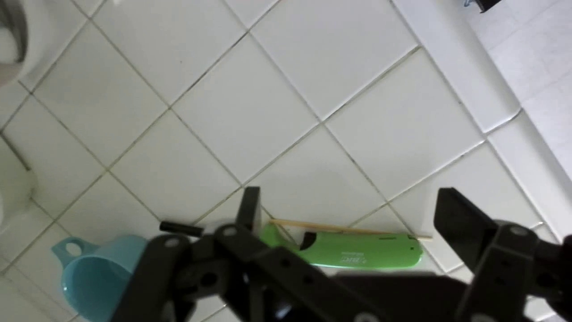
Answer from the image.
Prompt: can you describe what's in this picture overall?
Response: it's a view down onto a white tiled surface with black gripper fingers along the bottom. a green item and a thin wooden-looking stick lie near the fingers, with a teal cup at the lower left. some white items are partly in view along the left edge.

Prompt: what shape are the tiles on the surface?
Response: they look square, set at an angle in the photo.

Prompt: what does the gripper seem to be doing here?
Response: it seems to be reaching toward the items on the counter, maybe to pick up the green one, though the exact task isn't clear.

Prompt: Can you estimate how far the bowl at <34, 46> is from the spot at <377, 250>? Use a full sentence.
Response: The vector from the spot at <377, 250> to the bowl at <34, 46> has a length of 40.2 cm.

